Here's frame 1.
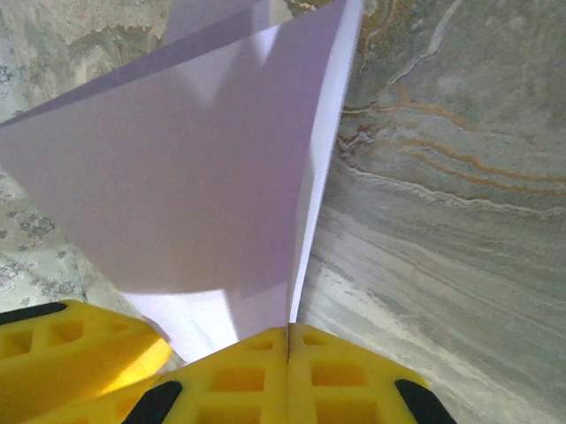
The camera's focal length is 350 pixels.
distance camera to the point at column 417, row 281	9.4 centimetres.
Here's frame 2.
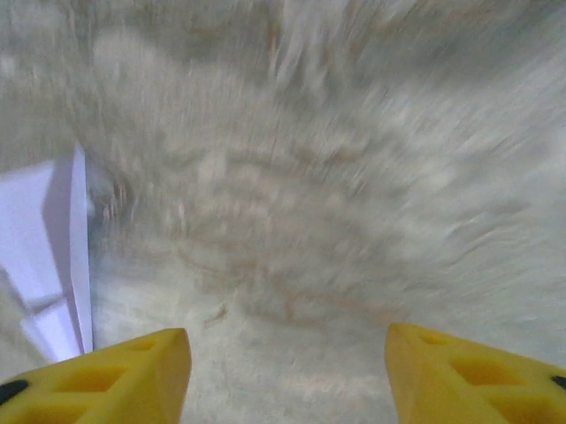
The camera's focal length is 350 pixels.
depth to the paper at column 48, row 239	26.7 centimetres.
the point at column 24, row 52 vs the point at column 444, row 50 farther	The point at column 24, row 52.
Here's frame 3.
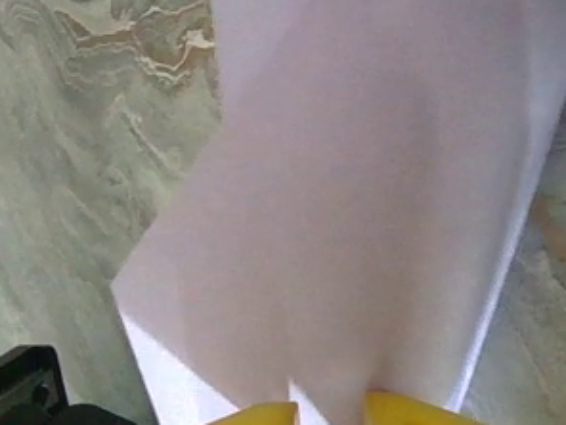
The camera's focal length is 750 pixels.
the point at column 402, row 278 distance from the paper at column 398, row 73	2.8 centimetres.
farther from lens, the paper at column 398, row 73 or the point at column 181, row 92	The point at column 181, row 92.
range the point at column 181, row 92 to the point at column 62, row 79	6.3 centimetres.
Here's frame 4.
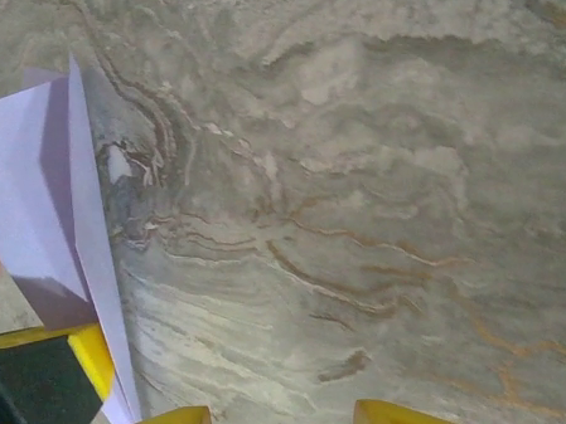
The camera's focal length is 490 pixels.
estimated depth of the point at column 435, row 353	13.4 centimetres.
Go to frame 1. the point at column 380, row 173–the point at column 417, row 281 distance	3.1 centimetres.
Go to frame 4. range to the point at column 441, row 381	13.4 centimetres.
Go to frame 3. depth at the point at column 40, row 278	24.2 centimetres.
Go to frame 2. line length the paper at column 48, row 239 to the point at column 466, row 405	30.0 centimetres.
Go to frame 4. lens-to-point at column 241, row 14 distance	16.8 centimetres.
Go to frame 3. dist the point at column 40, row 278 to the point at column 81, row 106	7.3 centimetres.
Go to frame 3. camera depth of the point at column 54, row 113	20.8 centimetres.
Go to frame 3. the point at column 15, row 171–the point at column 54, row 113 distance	4.4 centimetres.
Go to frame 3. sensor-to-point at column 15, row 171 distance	24.4 centimetres.
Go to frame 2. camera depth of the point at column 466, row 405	5.6 centimetres.
